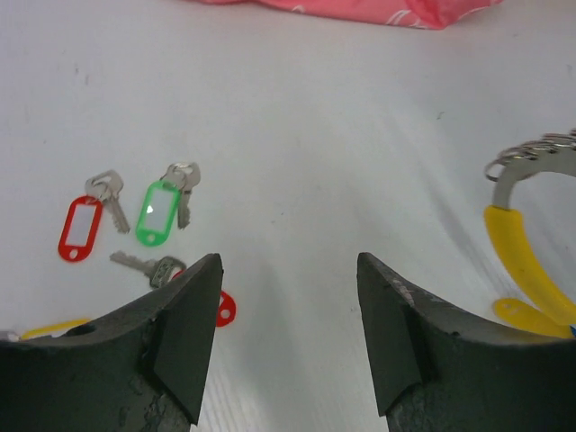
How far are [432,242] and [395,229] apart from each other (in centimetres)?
2.7

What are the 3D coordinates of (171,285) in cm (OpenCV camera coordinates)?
(-3.7, 2.1, 10.7)

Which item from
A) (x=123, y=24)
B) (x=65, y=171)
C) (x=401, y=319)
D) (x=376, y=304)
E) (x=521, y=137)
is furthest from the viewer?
(x=123, y=24)

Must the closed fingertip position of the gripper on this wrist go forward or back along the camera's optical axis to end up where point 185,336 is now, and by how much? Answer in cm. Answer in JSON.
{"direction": "back", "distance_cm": 5.1}

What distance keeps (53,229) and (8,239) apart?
3.0 cm

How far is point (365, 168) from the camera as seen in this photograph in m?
0.27

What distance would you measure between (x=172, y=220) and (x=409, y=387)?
0.20m

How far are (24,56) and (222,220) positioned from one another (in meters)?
0.23

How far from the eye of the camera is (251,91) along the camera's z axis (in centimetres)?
29.1

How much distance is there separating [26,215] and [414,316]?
27.2 cm

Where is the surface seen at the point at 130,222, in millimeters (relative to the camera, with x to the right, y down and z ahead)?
(-115, 5, 245)

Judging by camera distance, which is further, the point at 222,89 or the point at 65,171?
the point at 222,89

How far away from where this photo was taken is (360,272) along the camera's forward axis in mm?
140

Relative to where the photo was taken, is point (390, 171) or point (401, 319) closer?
point (401, 319)

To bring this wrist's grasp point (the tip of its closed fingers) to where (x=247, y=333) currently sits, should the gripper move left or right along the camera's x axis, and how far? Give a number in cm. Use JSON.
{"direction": "left", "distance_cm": 2.7}

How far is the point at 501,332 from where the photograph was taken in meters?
0.07

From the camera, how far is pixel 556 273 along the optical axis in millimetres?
245

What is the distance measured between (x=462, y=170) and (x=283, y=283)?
16.4 centimetres

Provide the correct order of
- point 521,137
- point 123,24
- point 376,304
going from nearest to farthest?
point 376,304
point 521,137
point 123,24

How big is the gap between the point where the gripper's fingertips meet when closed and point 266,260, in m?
0.09

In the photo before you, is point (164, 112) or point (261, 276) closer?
point (261, 276)

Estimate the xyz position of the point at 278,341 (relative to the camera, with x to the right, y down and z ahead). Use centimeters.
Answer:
(-0.9, 8.0, 22.2)

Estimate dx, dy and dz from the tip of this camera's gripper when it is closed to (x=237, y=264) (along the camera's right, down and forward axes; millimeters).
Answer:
(-36, 14, 89)

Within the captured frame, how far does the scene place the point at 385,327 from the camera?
104 millimetres

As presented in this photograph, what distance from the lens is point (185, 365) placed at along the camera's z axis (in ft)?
0.32

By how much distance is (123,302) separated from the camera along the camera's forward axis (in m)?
0.23

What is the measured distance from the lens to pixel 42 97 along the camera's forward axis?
0.28 meters
